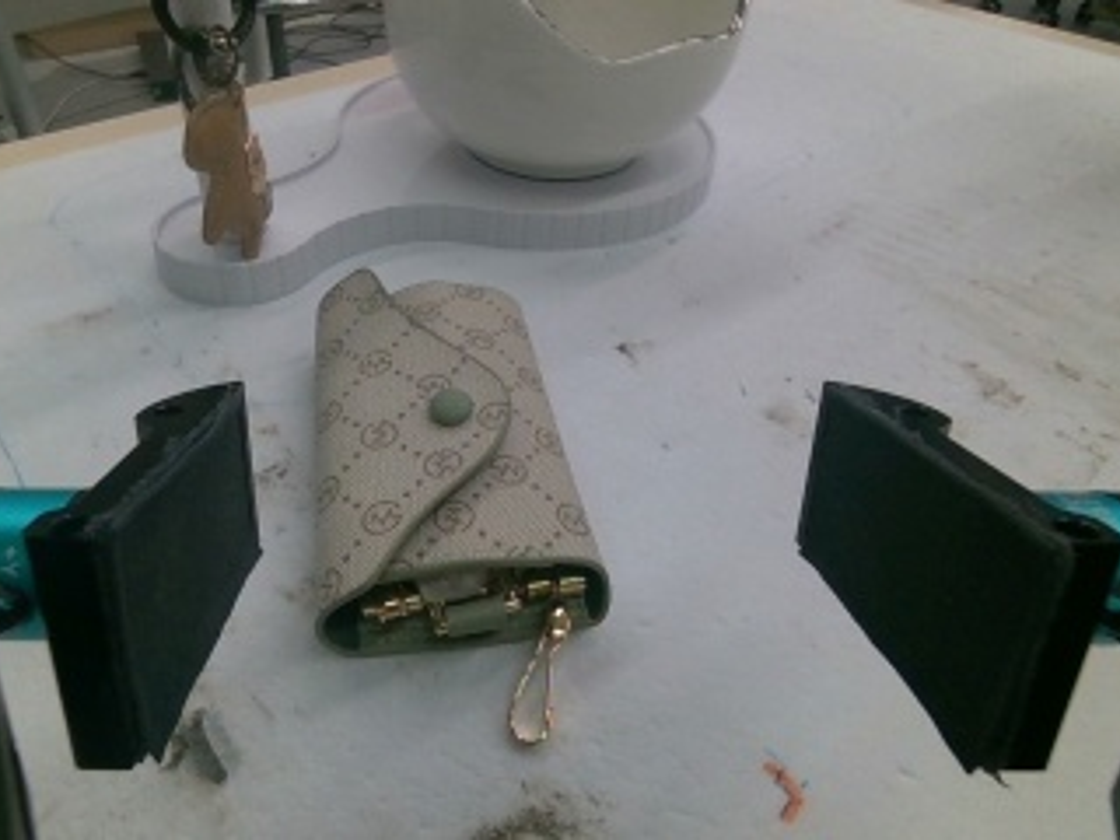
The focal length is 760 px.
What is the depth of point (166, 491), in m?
0.078
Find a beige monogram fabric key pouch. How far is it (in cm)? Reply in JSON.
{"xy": [460, 551], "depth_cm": 15.6}
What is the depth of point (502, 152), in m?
0.287
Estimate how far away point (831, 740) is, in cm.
15.6
